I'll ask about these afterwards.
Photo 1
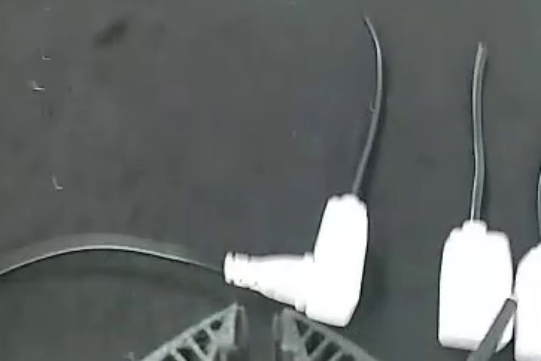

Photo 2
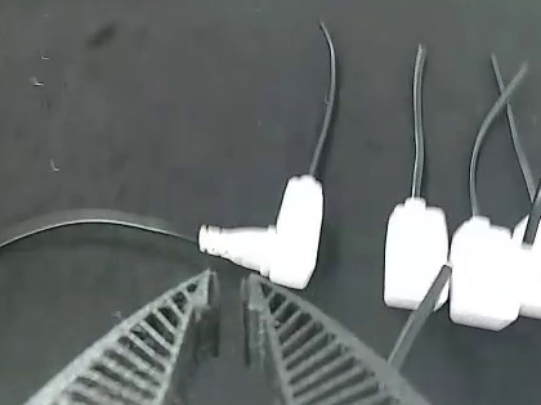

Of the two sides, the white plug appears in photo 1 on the right.
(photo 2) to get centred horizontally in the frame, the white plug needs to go left.
